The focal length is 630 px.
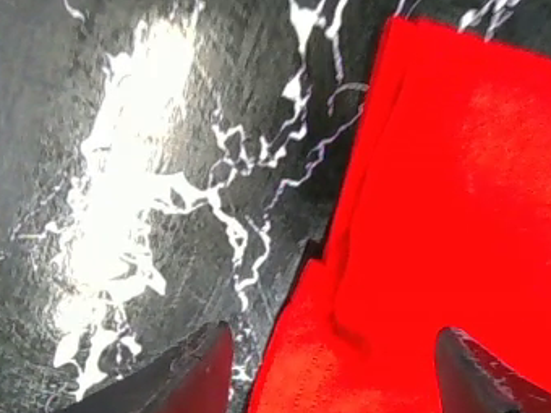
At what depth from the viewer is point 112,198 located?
21.6cm

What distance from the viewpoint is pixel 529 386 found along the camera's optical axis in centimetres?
10.1

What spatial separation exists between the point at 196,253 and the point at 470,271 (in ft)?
0.313

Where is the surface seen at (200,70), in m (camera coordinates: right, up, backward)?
(-0.023, 0.042, -0.206)

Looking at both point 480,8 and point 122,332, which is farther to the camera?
point 122,332

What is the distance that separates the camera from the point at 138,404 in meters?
0.095

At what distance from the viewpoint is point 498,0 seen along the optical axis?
7.75 inches

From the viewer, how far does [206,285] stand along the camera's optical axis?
0.222 meters

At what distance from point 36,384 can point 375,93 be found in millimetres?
159

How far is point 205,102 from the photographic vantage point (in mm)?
208

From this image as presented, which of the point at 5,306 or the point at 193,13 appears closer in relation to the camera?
the point at 193,13

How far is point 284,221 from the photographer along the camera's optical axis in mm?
216

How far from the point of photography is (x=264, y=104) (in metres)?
0.207

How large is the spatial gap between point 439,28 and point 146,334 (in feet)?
0.471

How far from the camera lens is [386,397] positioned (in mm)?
226

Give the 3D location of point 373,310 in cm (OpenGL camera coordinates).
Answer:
(3.5, -3.7, -22.0)

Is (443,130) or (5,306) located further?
(5,306)

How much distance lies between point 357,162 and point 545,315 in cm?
8.9

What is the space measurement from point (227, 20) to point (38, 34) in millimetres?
58

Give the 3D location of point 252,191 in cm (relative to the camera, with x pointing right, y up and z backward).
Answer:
(-0.7, 0.5, -21.4)

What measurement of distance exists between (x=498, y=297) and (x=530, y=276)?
0.014 metres
